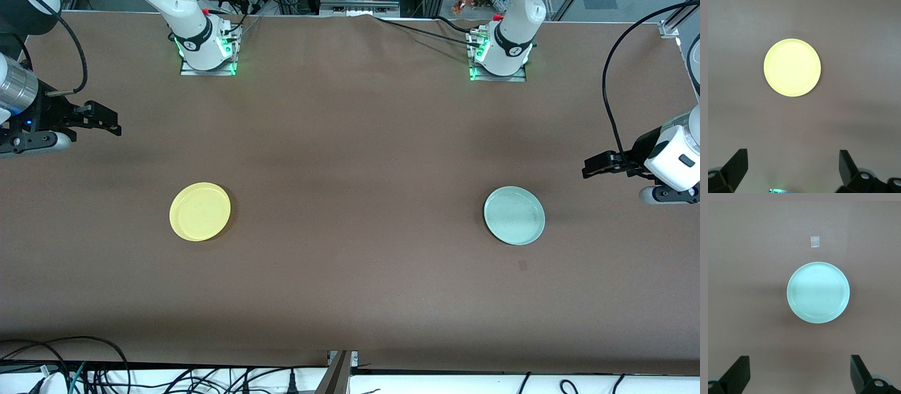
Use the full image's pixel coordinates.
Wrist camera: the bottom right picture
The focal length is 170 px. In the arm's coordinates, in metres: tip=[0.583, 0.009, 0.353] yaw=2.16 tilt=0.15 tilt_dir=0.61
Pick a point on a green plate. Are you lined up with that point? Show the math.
Green plate: at (818, 293)
Where the gripper would land: (807, 286)
Error right in the image ≈ 0.034 m
Error up in the image ≈ -0.021 m
Image right, in the arm's axes = (cos(yaw), sin(yaw)) = (cos(2.16), sin(2.16)) = (-0.556, 0.831)
Image up, in the arm's axes = (-sin(yaw), cos(yaw)) = (-0.831, -0.556)
Move = error right × image right + error up × image up = 0.034 × (-0.556, 0.831) + (-0.021) × (-0.831, -0.556) = (-0.001, 0.040) m
New position = tip + move = (0.583, 0.009) + (-0.001, 0.040) = (0.582, 0.049) m
Length of the move = √((-0.001)² + 0.040²) = 0.040 m
Lined up (within 0.02 m)? 0.040 ≥ 0.02, so no
